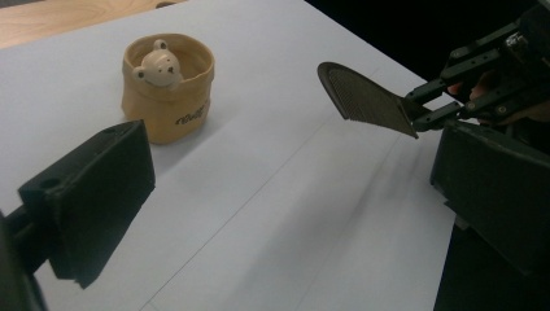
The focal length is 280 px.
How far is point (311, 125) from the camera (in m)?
0.368
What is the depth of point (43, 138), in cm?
25.2
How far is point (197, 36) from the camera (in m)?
0.404
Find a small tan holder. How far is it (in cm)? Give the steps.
Position in the image: (173, 108)
Edges: (167, 34), (167, 143)
Span in the image = 143 - 34 = 109 px
True span: about 10.4 cm
Depth = focal length * true span / span in the image = 280 * 10.4 / 109 = 26.7 cm
